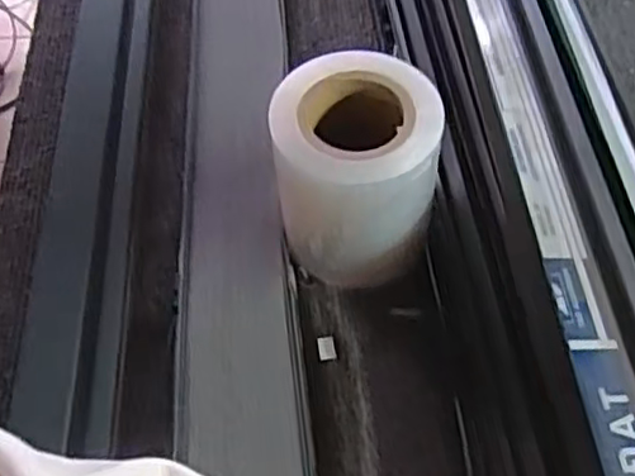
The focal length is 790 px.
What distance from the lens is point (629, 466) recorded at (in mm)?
318

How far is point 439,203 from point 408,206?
6.4 centimetres

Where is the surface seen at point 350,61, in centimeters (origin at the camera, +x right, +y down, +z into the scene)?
(1.7, -9.1, 40.1)

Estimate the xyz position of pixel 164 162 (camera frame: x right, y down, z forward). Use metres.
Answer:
(-0.097, -0.049, 0.508)

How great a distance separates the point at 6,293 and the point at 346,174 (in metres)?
0.220

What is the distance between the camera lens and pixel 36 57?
0.554 m

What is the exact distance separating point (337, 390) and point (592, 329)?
0.135 meters

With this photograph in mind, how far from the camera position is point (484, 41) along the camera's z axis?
44.7 centimetres

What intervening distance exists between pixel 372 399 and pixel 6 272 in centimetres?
22.0

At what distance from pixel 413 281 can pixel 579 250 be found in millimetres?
103

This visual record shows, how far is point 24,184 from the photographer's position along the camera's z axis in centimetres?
49.2

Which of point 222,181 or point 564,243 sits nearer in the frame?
point 564,243

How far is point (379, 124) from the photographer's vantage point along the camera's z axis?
0.385m

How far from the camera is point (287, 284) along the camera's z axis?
428mm

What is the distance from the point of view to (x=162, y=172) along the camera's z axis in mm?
506

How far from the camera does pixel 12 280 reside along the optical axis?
46.5cm

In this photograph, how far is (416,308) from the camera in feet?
1.445

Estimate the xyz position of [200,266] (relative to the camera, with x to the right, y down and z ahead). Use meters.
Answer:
(-0.063, 0.015, 0.440)

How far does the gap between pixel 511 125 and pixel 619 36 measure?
0.194 meters
